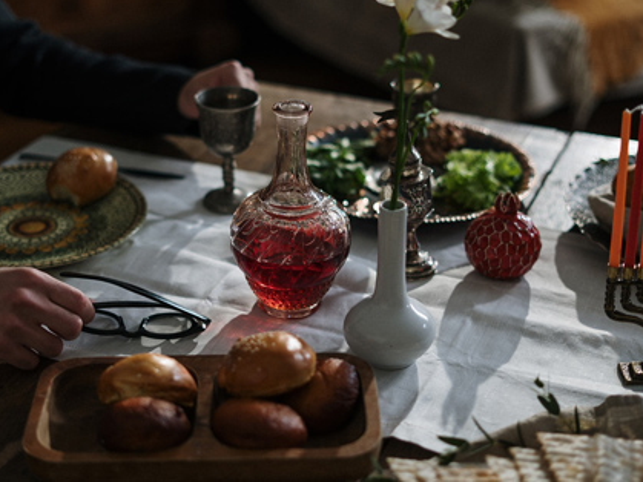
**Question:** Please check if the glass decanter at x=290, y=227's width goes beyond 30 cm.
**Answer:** No.

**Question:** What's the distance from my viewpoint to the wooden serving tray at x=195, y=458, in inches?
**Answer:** It's roughly 40.5 in from the lens.

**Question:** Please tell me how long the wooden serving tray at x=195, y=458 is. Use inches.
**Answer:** I'd say 11.9 in.

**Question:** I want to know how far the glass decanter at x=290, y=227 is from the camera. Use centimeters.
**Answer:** Around 123.9 cm.

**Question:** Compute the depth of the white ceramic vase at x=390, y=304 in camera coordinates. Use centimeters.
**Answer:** Roughly 118.4 cm from the viewpoint.

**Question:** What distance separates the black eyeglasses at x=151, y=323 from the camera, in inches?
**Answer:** 50.2 in from the camera.

